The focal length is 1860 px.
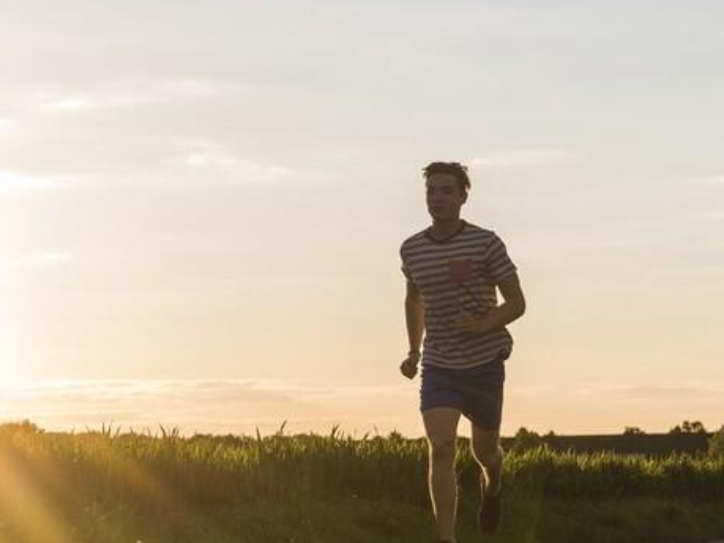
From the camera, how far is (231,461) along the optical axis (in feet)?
48.8

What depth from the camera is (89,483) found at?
12648mm

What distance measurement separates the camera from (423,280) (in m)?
10.9

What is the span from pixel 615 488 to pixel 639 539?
6.34m

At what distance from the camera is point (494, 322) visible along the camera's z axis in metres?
10.6

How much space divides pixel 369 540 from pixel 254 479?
132 inches

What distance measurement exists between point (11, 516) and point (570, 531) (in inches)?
256

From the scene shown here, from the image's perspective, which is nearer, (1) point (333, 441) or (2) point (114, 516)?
(2) point (114, 516)

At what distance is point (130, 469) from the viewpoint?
43.5 ft

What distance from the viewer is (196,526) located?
10957mm

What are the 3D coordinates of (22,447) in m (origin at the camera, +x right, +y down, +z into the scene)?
(-2.35, 1.22, 12.72)

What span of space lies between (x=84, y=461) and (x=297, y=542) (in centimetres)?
264

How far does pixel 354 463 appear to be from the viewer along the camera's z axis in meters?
17.1

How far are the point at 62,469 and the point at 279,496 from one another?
2.45 metres

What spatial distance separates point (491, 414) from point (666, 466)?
51.3ft

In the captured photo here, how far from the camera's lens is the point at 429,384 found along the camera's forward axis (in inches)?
430

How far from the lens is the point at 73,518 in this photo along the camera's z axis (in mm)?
10198

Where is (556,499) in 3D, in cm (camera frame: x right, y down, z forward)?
(208, 245, 1998)

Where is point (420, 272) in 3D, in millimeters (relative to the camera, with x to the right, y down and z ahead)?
(341, 7, 10949)
